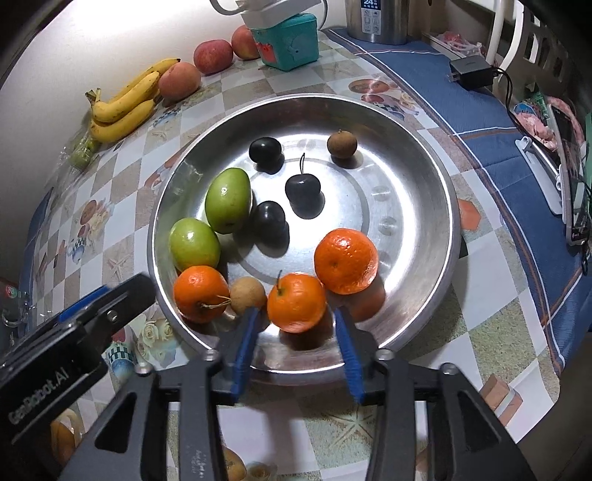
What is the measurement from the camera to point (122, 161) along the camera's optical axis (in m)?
0.255

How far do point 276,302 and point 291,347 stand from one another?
4.3 centimetres

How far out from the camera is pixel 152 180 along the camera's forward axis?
0.223 m

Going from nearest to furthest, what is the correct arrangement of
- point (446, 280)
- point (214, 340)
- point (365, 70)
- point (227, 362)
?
point (227, 362) → point (446, 280) → point (214, 340) → point (365, 70)

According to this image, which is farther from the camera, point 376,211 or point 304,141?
point 304,141

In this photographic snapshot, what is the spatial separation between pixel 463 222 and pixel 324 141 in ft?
0.471

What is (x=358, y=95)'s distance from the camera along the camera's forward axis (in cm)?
20.9

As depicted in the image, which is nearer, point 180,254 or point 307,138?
point 180,254

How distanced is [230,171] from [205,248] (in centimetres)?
6.4

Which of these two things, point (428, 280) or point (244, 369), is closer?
point (244, 369)

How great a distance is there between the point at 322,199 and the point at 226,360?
13.9 centimetres

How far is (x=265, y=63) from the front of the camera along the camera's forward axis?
0.266 m

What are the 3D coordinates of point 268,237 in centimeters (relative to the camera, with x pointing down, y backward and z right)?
(-1.2, -16.2, -1.9)

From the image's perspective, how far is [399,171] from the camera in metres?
0.165

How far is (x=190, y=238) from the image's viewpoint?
0.146m

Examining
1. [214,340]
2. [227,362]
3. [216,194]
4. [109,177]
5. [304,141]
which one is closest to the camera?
[227,362]

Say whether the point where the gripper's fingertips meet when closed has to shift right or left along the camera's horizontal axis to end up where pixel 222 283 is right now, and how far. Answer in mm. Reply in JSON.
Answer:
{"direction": "left", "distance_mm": 46}

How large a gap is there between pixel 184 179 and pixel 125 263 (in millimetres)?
113

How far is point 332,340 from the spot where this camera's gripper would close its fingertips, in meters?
0.031

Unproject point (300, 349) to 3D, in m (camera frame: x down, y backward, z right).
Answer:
(0.061, -0.135, 0.004)

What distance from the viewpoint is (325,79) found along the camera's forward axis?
23.0cm

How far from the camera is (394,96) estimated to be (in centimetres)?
20.2

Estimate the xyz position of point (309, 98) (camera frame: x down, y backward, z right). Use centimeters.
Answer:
(-14.6, -17.6, 1.4)

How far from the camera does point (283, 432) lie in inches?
4.89

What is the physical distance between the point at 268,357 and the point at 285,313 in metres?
0.037

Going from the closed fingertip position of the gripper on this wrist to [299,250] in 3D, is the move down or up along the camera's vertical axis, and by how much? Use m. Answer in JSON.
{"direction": "up", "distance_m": 0.040}

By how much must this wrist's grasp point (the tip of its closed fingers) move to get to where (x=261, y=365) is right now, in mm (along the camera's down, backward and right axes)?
(27, 11, -20)
